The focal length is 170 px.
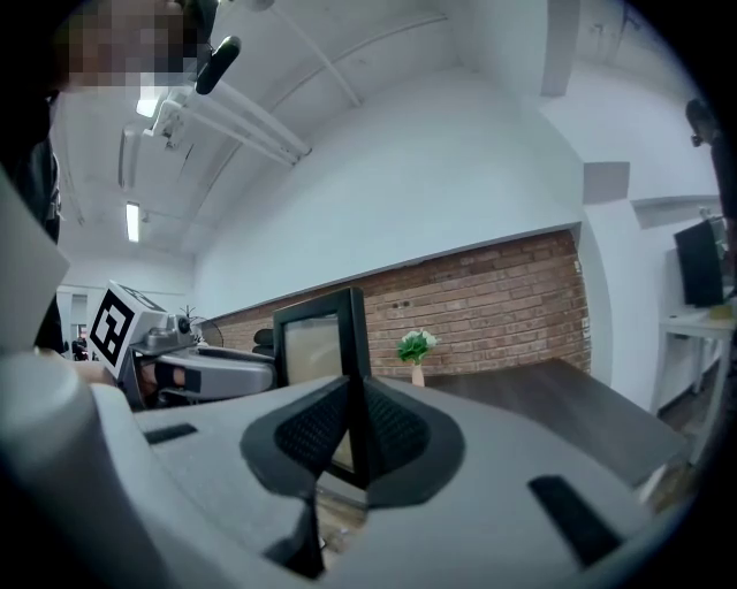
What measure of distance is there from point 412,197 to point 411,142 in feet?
1.501

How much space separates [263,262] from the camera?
159.0 cm

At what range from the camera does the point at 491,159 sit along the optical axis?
0.691 metres

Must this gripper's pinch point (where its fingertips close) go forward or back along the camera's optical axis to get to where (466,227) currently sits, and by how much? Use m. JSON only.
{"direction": "forward", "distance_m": 0.664}

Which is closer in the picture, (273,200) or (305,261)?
(305,261)

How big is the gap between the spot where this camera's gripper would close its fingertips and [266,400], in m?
0.052

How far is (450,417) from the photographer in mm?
60

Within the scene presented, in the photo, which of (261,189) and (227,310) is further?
(227,310)

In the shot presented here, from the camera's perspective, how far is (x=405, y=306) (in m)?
1.044

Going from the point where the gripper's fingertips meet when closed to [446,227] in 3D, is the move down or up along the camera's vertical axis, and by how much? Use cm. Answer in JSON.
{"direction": "up", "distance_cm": 40.6}

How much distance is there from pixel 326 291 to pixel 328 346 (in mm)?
1241

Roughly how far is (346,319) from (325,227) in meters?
1.238

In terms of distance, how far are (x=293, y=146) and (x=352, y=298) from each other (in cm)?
194.9

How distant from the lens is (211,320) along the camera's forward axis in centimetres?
242.5

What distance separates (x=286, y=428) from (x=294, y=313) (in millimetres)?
94

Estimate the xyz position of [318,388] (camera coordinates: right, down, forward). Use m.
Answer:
(-0.024, 0.055, 0.094)

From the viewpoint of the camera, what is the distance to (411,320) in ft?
3.346

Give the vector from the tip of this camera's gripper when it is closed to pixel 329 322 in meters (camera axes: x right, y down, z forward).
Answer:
(-0.014, -0.033, 0.014)

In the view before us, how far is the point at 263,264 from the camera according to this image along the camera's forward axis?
1589mm

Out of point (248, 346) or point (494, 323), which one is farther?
point (248, 346)

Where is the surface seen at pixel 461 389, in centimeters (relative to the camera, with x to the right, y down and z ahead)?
(46.9, 44.0, 67.9)

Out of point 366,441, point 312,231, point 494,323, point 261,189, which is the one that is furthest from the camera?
point 261,189

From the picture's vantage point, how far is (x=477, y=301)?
33.35 inches

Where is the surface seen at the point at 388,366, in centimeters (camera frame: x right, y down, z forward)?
(18.7, 46.6, 106.7)

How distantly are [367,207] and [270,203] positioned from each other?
4.106ft

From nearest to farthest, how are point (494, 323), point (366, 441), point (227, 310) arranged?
point (366, 441), point (494, 323), point (227, 310)

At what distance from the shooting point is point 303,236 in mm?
1326
